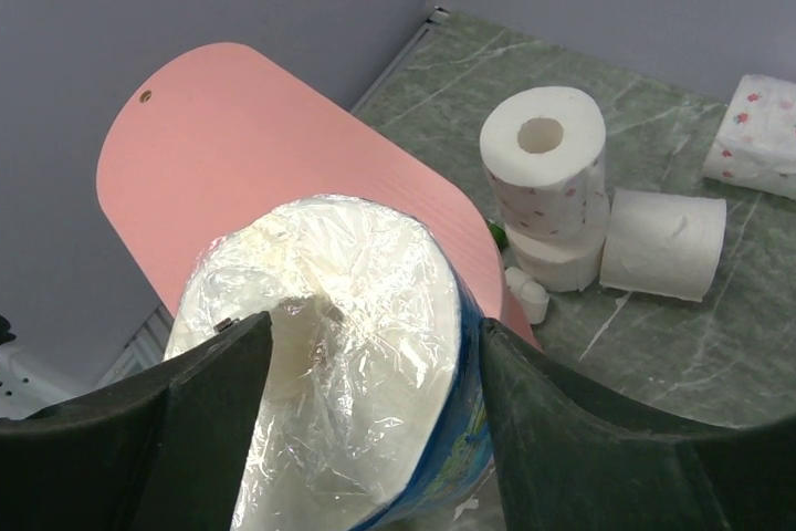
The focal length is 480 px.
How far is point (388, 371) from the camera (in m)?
0.136
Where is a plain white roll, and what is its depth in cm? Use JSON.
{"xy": [666, 227], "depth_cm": 47.2}
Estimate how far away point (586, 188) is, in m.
0.426
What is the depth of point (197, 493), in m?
0.095
